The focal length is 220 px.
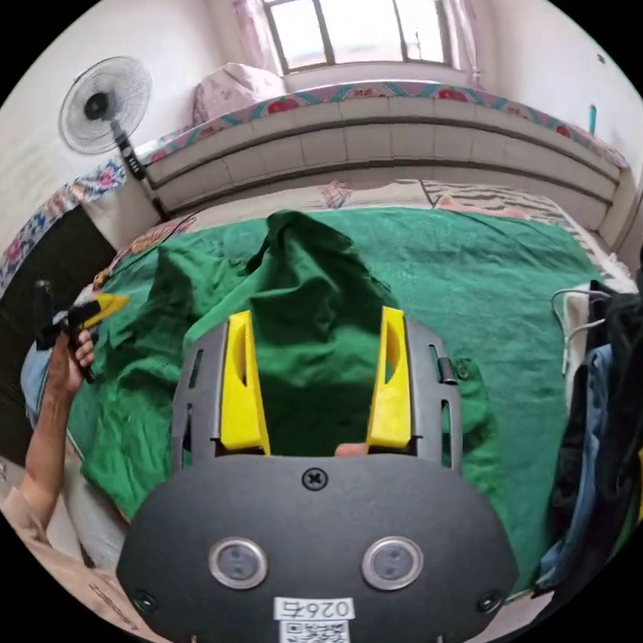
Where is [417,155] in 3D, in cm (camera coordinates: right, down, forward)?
(60.5, -104.1, 105.1)

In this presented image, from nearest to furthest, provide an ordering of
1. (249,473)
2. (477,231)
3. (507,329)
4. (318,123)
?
(249,473) < (507,329) < (477,231) < (318,123)

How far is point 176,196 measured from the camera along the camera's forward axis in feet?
4.622

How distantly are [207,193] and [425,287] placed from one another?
1.768m

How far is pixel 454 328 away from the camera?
1.063ft

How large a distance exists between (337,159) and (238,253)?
1.075 meters

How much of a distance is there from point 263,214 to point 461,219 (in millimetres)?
669

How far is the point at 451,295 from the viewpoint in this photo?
1.186 ft

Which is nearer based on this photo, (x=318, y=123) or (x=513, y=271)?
(x=513, y=271)

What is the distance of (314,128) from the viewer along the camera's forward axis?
0.993 m

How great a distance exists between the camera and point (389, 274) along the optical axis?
1.372 feet

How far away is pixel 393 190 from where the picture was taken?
26.14 inches

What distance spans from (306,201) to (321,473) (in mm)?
835

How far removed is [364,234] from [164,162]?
1.862 m

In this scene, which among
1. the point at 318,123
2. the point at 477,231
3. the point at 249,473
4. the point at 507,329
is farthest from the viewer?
the point at 318,123

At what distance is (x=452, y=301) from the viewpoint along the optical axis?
13.94 inches

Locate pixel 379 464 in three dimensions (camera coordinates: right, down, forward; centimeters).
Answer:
(1.5, 3.6, 4.7)

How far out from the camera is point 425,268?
410 millimetres

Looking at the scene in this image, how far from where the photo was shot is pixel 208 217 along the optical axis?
0.885m

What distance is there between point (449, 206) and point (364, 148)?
88.4 cm

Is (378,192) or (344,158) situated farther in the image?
(344,158)

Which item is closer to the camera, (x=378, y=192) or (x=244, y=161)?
(x=378, y=192)

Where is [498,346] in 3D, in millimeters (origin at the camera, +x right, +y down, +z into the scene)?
(296, 43, 292)
